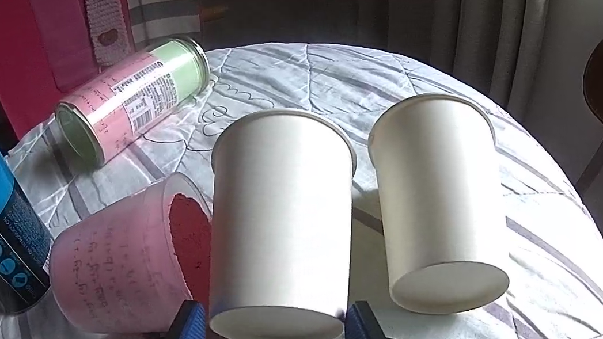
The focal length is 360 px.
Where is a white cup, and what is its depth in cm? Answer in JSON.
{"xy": [284, 168], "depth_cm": 12.6}
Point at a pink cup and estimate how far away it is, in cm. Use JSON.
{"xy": [124, 267], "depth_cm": 12.2}
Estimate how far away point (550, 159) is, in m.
0.220
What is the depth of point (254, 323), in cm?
11.9
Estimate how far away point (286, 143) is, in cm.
13.0
